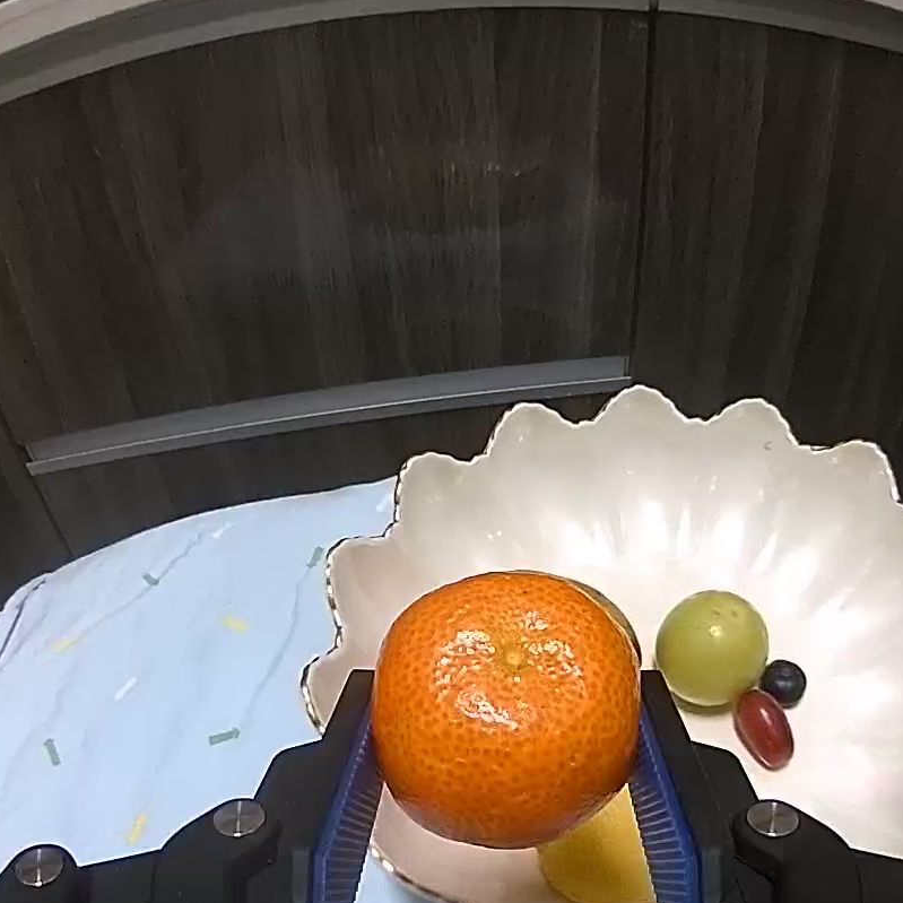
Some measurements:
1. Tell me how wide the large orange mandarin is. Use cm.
3.9 centimetres
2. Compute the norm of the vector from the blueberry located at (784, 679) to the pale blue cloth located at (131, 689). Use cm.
29.7 centimetres
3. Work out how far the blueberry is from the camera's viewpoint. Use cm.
27.2 centimetres
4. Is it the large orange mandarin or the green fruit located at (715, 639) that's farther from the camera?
The green fruit
